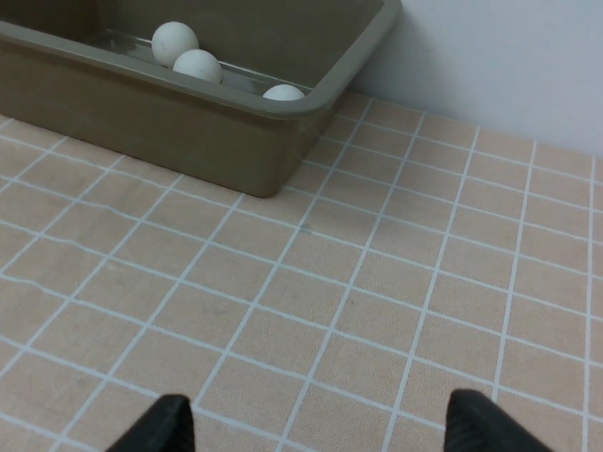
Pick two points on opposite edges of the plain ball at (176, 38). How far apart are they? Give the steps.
Physical size ≈ 3.8 cm
Opposite edges: (154, 54), (191, 29)
Apparent size = √((191 − 154)² + (54 − 29)²) = 45 px
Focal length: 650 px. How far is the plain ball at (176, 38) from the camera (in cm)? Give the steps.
Depth = focal length × physical size / apparent size = 650 × 3.8 / 45 = 54.9 cm
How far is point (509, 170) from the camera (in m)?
0.521
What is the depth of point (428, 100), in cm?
58.0
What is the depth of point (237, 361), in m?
0.352
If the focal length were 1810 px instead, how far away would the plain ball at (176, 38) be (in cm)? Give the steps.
Depth = focal length × physical size / apparent size = 1810 × 3.8 / 45 = 152.8 cm
